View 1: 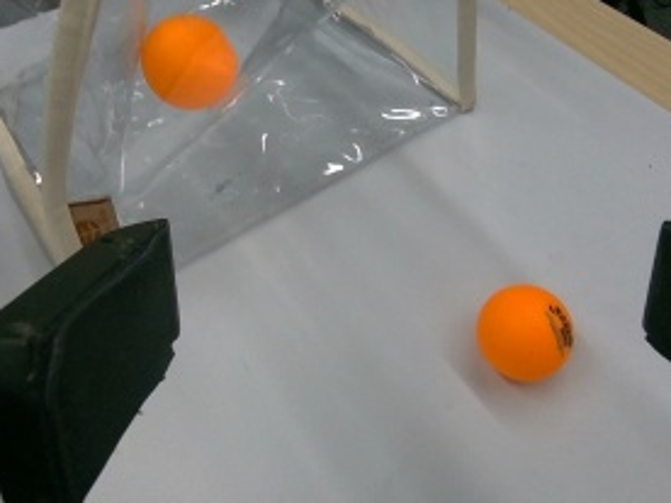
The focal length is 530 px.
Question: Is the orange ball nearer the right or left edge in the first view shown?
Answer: Left.

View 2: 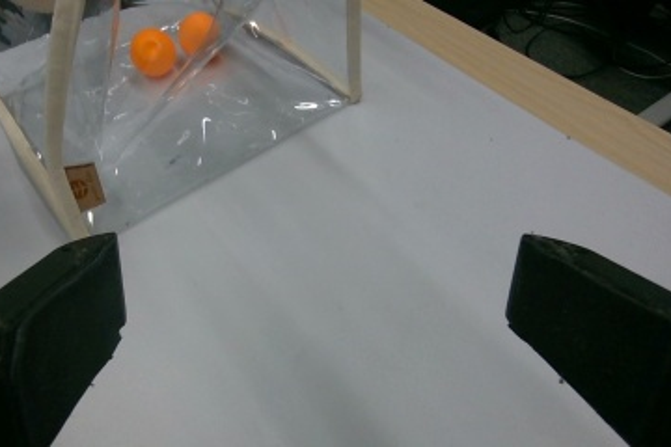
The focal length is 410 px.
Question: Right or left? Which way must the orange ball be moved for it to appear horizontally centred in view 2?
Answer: Right.

